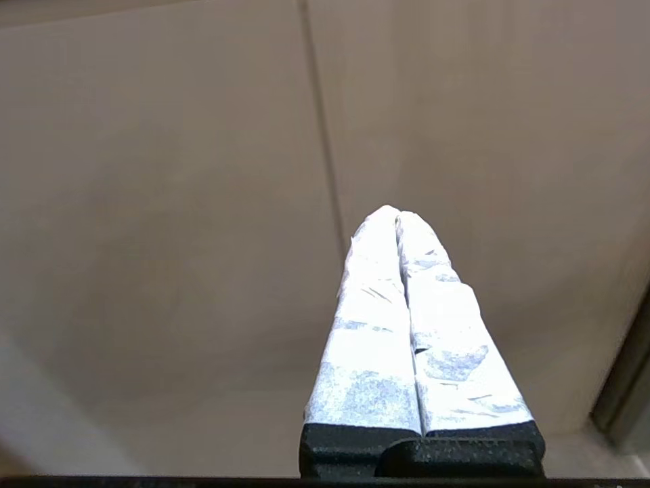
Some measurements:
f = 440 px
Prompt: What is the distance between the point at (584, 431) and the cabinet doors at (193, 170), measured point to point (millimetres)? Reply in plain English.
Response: ~1118 millimetres

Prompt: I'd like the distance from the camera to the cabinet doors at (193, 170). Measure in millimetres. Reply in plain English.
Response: Looks like 542 millimetres.

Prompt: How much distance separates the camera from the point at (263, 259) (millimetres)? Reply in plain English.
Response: Estimated at 641 millimetres.

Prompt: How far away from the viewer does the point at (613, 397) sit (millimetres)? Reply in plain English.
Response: I'd say 957 millimetres.

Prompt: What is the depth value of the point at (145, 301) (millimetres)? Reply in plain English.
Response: Roughly 674 millimetres.

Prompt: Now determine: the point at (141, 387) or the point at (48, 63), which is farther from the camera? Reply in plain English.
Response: The point at (141, 387), it's more distant.

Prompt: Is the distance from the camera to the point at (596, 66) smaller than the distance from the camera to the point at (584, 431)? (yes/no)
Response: yes

